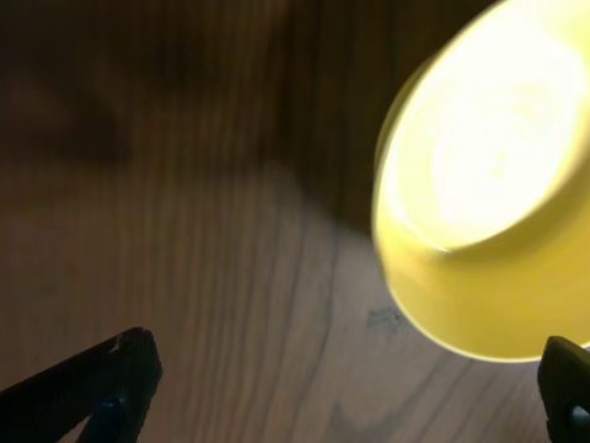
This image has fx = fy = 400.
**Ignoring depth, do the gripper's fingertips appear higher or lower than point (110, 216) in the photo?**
lower

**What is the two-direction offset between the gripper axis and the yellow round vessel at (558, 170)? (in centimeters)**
8.7 right, 2.2 up

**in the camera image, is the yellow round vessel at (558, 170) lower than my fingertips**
no

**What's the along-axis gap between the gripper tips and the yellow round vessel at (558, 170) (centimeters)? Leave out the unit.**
8.4

